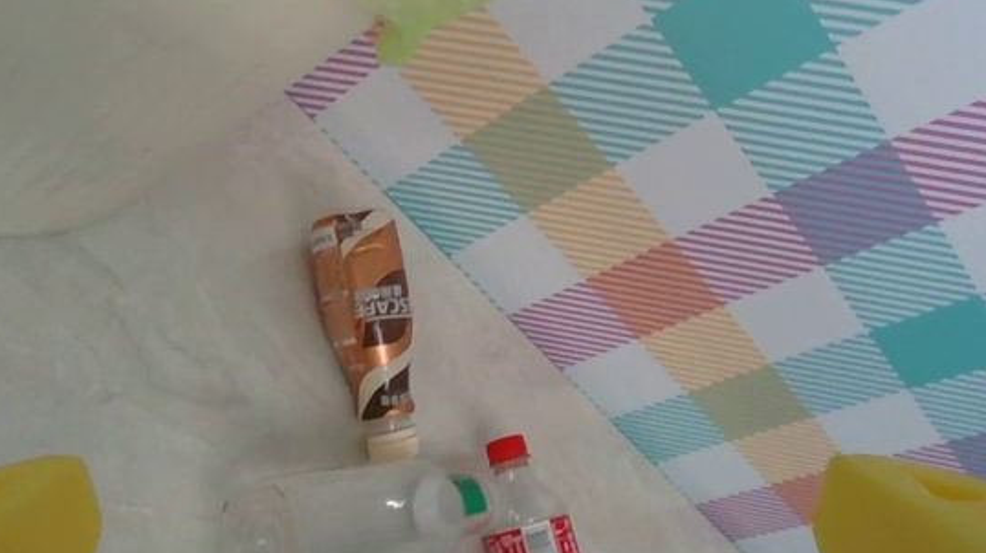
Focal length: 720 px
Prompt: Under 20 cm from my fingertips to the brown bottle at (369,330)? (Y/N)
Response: N

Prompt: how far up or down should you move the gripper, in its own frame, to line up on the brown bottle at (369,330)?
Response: 19.1 cm down

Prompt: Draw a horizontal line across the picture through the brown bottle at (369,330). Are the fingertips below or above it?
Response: below

